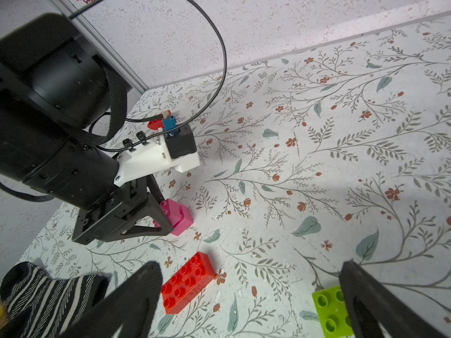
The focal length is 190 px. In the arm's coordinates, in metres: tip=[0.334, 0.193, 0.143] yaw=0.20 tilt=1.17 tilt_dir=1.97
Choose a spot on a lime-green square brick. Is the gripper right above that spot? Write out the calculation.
Lime-green square brick: at (329, 300)
Spot straight below the gripper: (307, 298)
Error right in the image ≈ 0.023 m
Error up in the image ≈ -0.004 m
Image right, in the arm's axes = (cos(yaw), sin(yaw)) = (cos(0.20), sin(0.20)) = (0.980, 0.199)
Image up, in the arm's axes = (-sin(yaw), cos(yaw)) = (-0.199, 0.980)
Move = error right · image right + error up · image up = 0.023 · (0.980, 0.199) + (-0.004) · (-0.199, 0.980) = (0.023, 0.001) m
Target = tip + move = (0.334, 0.193) + (0.023, 0.001) = (0.357, 0.194) m
Length of the move = √(0.023² + 0.001²) = 0.023 m
Lined up (within 0.02 m)? 0.023 ≥ 0.02, so no
